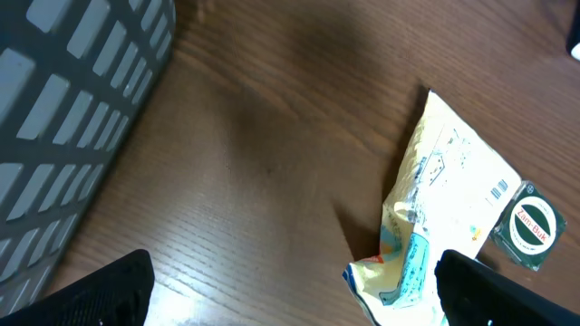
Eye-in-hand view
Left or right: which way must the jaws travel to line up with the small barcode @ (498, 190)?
right
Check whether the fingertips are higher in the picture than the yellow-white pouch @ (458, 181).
no
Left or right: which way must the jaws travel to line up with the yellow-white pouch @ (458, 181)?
right
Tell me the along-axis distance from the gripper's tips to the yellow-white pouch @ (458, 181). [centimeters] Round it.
15
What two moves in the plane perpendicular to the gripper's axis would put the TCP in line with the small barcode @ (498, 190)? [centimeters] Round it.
19 to the right; 7 down
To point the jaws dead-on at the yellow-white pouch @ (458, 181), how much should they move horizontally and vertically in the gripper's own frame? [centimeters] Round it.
14 to the right; 5 down
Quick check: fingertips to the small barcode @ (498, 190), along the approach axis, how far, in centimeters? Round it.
16
